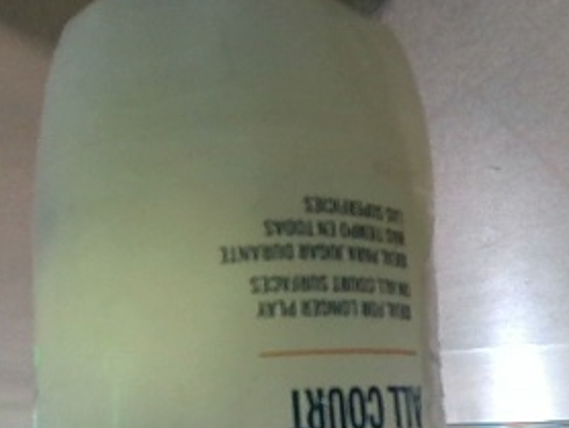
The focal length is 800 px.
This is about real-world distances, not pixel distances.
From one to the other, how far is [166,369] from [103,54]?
0.052 m

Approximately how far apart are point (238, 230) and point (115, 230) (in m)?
0.019

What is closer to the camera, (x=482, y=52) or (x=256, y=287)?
(x=256, y=287)

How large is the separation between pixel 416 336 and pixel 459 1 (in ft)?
0.229

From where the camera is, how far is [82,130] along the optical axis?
12.7cm

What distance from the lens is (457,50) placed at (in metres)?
0.175

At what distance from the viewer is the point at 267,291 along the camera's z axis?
0.114 meters

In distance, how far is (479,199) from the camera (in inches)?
10.44

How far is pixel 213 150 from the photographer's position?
0.389 ft

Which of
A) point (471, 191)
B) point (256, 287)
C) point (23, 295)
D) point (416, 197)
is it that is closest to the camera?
point (256, 287)

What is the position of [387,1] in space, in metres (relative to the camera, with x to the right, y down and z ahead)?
(0.020, -0.041, 0.157)

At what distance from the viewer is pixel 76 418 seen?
0.380 feet

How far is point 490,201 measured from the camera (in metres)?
0.268

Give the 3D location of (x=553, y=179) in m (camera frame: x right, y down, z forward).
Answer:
(0.084, -0.011, 0.248)

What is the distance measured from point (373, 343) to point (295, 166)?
2.9 centimetres

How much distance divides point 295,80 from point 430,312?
0.044 m

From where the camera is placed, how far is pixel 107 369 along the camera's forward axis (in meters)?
0.114

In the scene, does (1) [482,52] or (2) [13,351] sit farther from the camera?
(2) [13,351]

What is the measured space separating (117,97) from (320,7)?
36mm

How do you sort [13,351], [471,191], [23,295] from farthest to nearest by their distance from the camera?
[13,351] → [23,295] → [471,191]

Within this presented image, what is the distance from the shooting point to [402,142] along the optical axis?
0.134 metres

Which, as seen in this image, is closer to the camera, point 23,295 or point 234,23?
point 234,23

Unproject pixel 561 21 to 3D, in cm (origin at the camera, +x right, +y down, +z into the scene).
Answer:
(5.7, -3.9, 16.4)
